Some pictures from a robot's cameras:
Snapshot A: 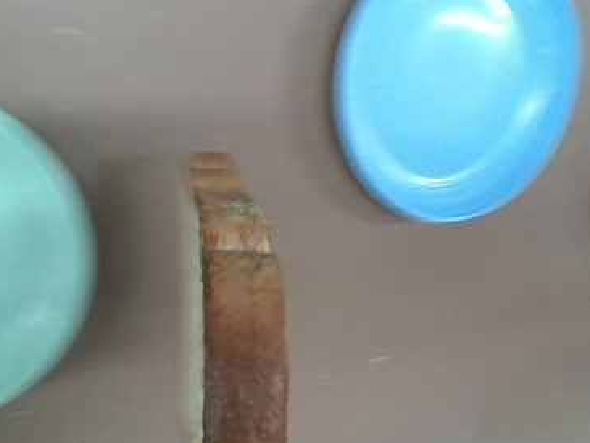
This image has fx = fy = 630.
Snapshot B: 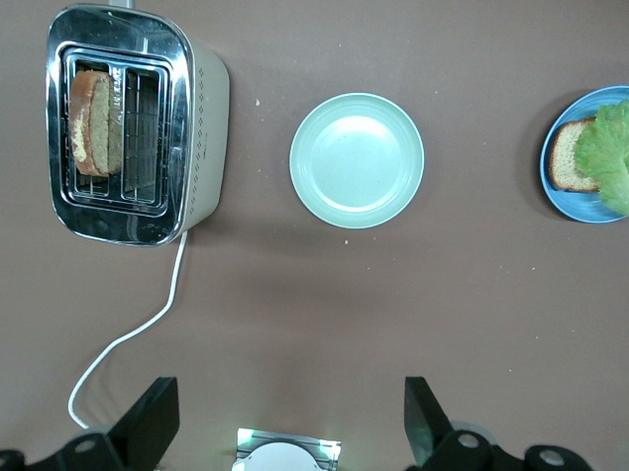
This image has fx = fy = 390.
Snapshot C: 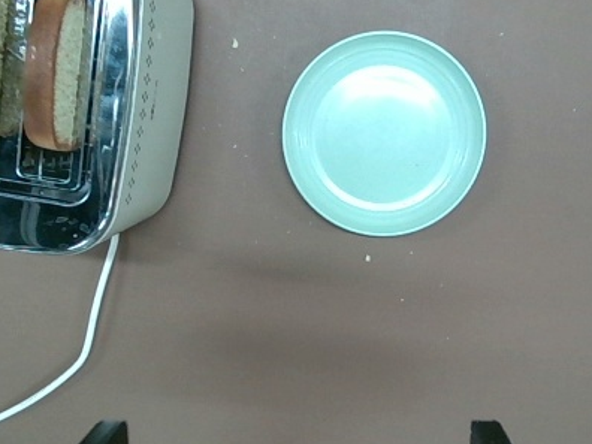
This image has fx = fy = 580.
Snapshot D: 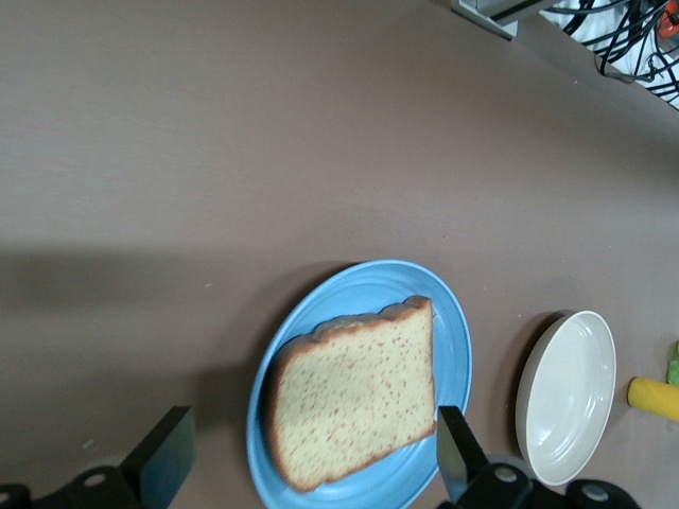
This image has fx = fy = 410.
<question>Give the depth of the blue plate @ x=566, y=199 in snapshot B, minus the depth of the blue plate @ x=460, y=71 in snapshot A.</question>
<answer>13 cm</answer>
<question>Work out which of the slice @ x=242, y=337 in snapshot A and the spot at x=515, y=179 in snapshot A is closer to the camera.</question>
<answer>the slice @ x=242, y=337 in snapshot A</answer>
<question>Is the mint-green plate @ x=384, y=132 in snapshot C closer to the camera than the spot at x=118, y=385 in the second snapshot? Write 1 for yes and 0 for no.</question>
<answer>1</answer>
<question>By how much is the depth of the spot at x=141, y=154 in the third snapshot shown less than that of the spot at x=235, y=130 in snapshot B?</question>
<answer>12 cm</answer>
